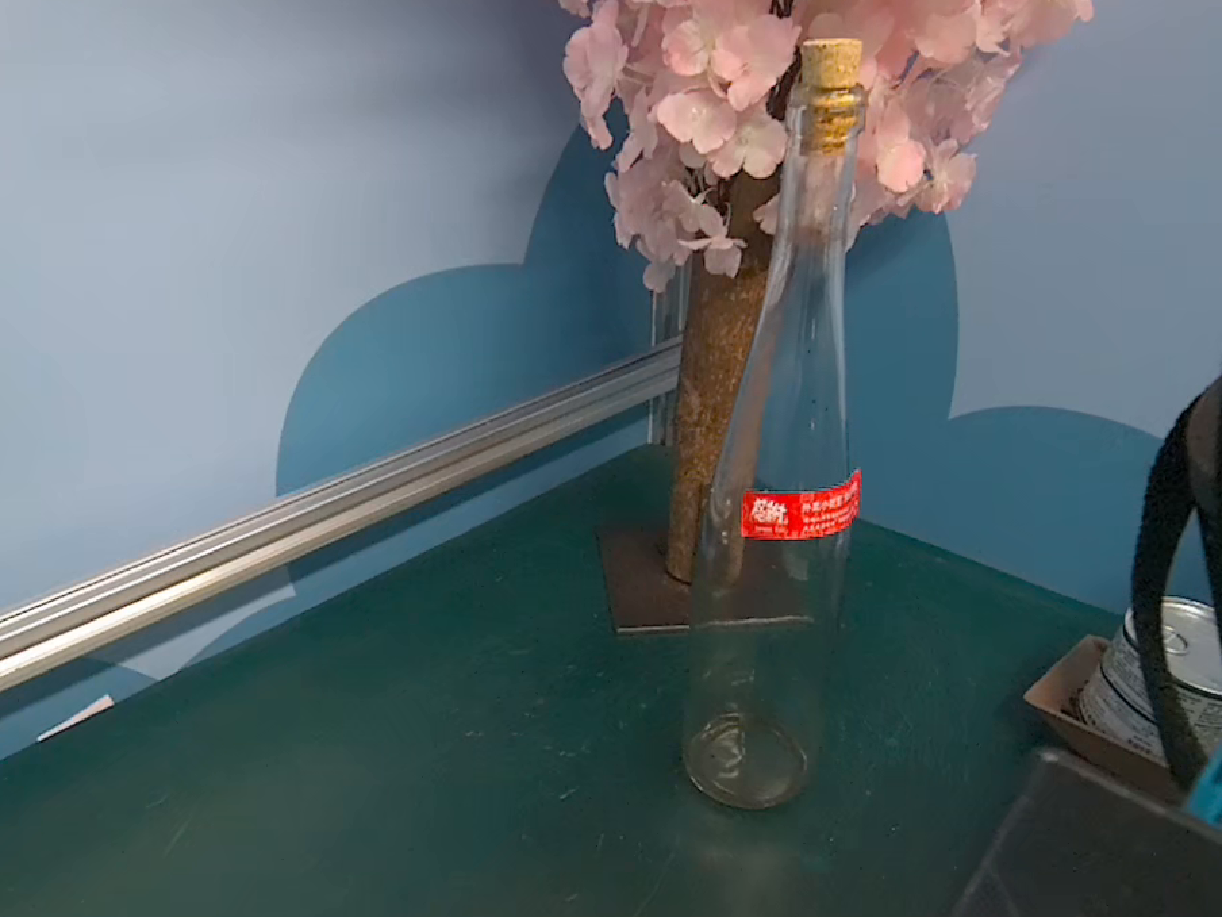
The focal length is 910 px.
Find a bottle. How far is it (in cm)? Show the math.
Pixel: (780, 506)
Edge pixels: (733, 804), (856, 41)
Size in pixels = √((856 − 733)² + (804 − 41)²) = 773 px
Real size ≈ 33.8 cm
Depth = focal length × real size / size in pixels = 910 × 33.8 / 773 = 39.8 cm
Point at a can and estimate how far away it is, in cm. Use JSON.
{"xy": [1114, 703], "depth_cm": 50.7}
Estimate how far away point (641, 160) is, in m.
0.53
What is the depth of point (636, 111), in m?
0.51
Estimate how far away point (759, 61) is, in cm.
43.7
